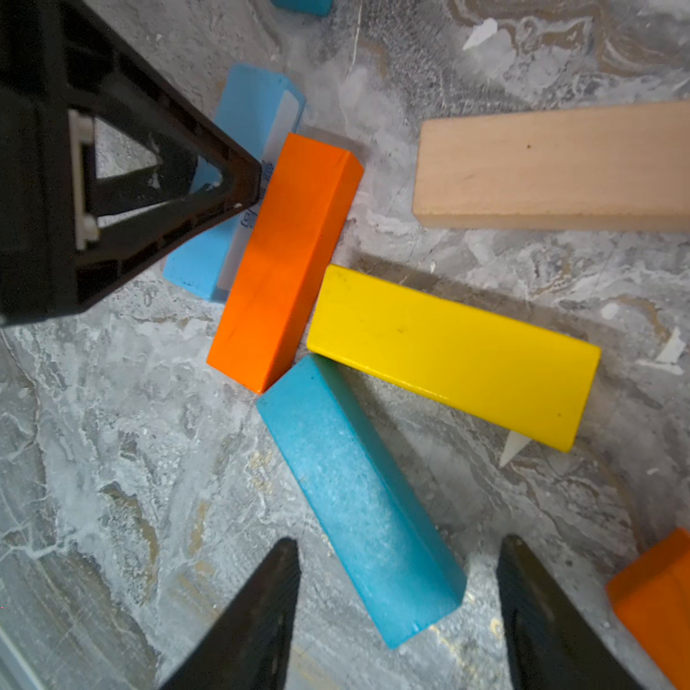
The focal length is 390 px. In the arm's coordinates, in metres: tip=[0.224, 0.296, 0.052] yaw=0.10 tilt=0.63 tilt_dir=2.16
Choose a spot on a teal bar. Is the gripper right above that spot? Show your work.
Teal bar: pixel (356, 489)
Spot straight below the gripper: (443, 507)
Error right in the picture ≈ -0.026 m
Error up in the picture ≈ 0.007 m
Picture right, in the arm's axes = (cos(yaw), sin(yaw)) = (cos(0.10), sin(0.10)) = (0.995, 0.100)
Picture up, in the arm's axes = (-sin(yaw), cos(yaw)) = (-0.100, 0.995)
Move = error right · picture right + error up · picture up = -0.026 · (0.995, 0.100) + 0.007 · (-0.100, 0.995) = (-0.027, 0.004) m
New position = tip + move = (0.224, 0.296) + (-0.027, 0.004) = (0.197, 0.300) m
Distance to move = √((-0.027)² + 0.004²) = 0.027 m
Lined up (within 0.02 m)? 0.027 ≥ 0.02, so no
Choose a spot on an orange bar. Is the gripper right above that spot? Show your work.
Orange bar: pixel (284, 256)
Spot straight below the gripper: (443, 507)
Error right in the picture ≈ -0.056 m
Error up in the picture ≈ 0.082 m
Picture right, in the arm's axes = (cos(yaw), sin(yaw)) = (cos(0.10), sin(0.10)) = (0.995, 0.100)
Picture up, in the arm's axes = (-sin(yaw), cos(yaw)) = (-0.100, 0.995)
Move = error right · picture right + error up · picture up = -0.056 · (0.995, 0.100) + 0.082 · (-0.100, 0.995) = (-0.064, 0.076) m
New position = tip + move = (0.224, 0.296) + (-0.064, 0.076) = (0.160, 0.372) m
Distance to move = √((-0.064)² + 0.076²) = 0.099 m
Lined up (within 0.02 m)? 0.099 ≥ 0.02, so no
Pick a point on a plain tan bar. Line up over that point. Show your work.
Plain tan bar: pixel (583, 161)
Spot straight below the gripper: (443, 507)
Error right in the picture ≈ 0.045 m
Error up in the picture ≈ 0.101 m
Picture right, in the arm's axes = (cos(yaw), sin(yaw)) = (cos(0.10), sin(0.10)) = (0.995, 0.100)
Picture up, in the arm's axes = (-sin(yaw), cos(yaw)) = (-0.100, 0.995)
Move = error right · picture right + error up · picture up = 0.045 · (0.995, 0.100) + 0.101 · (-0.100, 0.995) = (0.035, 0.105) m
New position = tip + move = (0.224, 0.296) + (0.035, 0.105) = (0.259, 0.401) m
Distance to move = √(0.035² + 0.105²) = 0.111 m
Lined up before moving (within 0.02 m)? 0.111 ≥ 0.02, so no
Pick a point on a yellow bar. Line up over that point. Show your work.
Yellow bar: pixel (452, 355)
Spot straight below the gripper: (443, 507)
Error right in the picture ≈ 0.006 m
Error up in the picture ≈ 0.049 m
Picture right, in the arm's axes = (cos(yaw), sin(yaw)) = (cos(0.10), sin(0.10)) = (0.995, 0.100)
Picture up, in the arm's axes = (-sin(yaw), cos(yaw)) = (-0.100, 0.995)
Move = error right · picture right + error up · picture up = 0.006 · (0.995, 0.100) + 0.049 · (-0.100, 0.995) = (0.001, 0.049) m
New position = tip + move = (0.224, 0.296) + (0.001, 0.049) = (0.225, 0.345) m
Distance to move = √(0.001² + 0.049²) = 0.049 m
Lined up before moving (within 0.02 m)? 0.049 ≥ 0.02, so no
